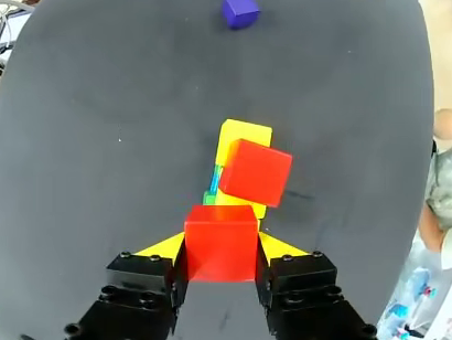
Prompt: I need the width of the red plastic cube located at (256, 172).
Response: 3.2 centimeters

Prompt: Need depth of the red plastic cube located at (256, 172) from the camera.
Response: The red plastic cube located at (256, 172) sits about 11.6 centimeters away.

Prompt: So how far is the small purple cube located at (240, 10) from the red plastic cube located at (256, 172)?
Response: I'd say 19.0 centimeters.

